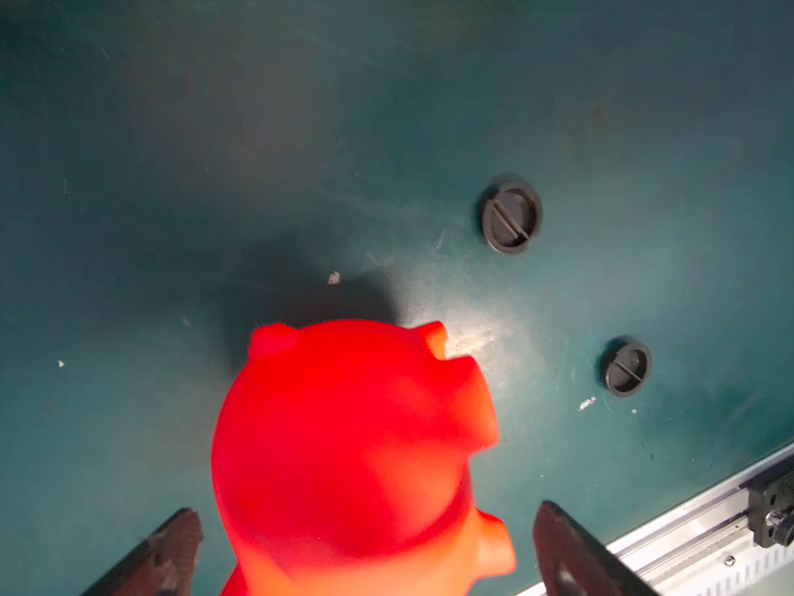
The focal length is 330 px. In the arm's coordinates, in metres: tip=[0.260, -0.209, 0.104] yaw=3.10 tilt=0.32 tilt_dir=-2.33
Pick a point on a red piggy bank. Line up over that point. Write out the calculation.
Red piggy bank: at (354, 425)
Spot straight below the gripper: (364, 496)
Error right in the picture: about -0.001 m
Error up in the picture: about 0.016 m
Picture right, in the arm's axes = (cos(yaw), sin(yaw)) = (cos(3.10), sin(3.10)) = (-0.999, 0.042)
Picture up, in the arm's axes = (-sin(yaw), cos(yaw)) = (-0.042, -0.999)
Move = error right * picture right + error up * picture up = -0.001 * (-0.999, 0.042) + 0.016 * (-0.042, -0.999) = (0.000, -0.016) m
New position = tip + move = (0.260, -0.209) + (0.000, -0.016) = (0.260, -0.225) m
Length of the move = sqrt(0.000^2 + (-0.016)^2) = 0.016 m
Lined up before the move (within 0.02 m)? 0.016 < 0.02, so yes
